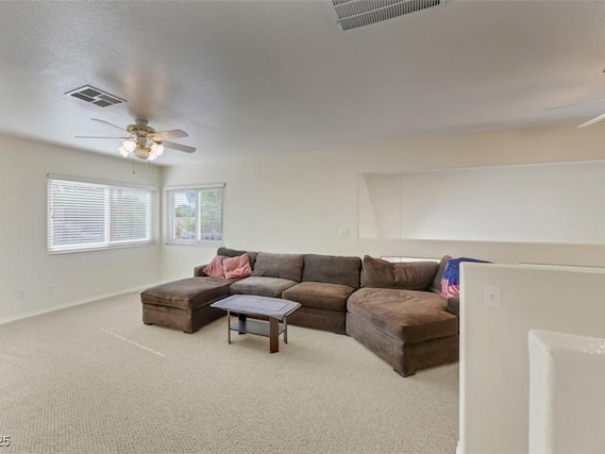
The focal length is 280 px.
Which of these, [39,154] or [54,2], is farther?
[39,154]

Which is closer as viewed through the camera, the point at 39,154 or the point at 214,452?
the point at 214,452

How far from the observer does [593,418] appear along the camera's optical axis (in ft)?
2.24

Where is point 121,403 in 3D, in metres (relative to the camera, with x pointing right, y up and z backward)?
(-1.33, -1.29, -2.02)

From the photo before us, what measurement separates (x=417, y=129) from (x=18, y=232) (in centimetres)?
537

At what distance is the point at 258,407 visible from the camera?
2.05 meters

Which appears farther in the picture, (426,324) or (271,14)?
(426,324)

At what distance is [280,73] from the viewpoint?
6.97 feet

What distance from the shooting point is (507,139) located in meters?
3.61

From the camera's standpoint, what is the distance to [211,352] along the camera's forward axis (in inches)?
114

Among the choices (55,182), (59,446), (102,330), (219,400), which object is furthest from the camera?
(55,182)

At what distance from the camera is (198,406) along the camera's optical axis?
2032mm

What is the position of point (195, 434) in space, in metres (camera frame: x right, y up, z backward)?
(-0.68, -1.32, -1.77)

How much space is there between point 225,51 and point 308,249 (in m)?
3.26

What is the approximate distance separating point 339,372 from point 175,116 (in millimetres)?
3020

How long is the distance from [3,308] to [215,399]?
11.4 feet

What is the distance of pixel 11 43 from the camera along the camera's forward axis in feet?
5.53

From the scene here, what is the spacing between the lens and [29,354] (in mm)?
2679

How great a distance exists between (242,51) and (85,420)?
266 centimetres

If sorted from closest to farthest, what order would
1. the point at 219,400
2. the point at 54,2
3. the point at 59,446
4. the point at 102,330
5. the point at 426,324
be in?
1. the point at 54,2
2. the point at 59,446
3. the point at 219,400
4. the point at 426,324
5. the point at 102,330

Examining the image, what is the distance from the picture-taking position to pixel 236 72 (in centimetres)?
209

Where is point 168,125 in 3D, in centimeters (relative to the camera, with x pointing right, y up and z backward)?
(-157, 118, -324)

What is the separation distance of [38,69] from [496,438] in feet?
12.3
